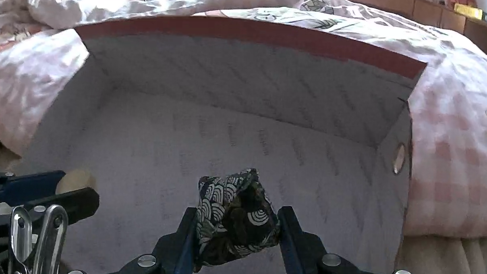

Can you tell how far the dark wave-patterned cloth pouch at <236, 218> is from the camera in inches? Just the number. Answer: 3.8
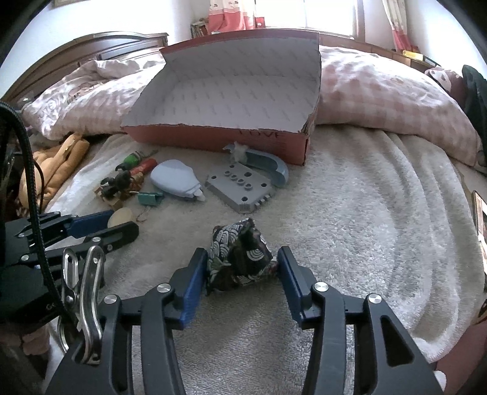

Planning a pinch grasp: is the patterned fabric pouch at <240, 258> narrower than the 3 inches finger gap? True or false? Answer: true
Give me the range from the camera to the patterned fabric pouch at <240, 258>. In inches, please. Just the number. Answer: 3.8
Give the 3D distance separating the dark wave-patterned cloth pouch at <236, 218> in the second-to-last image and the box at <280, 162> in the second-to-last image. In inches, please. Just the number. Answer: 3.7
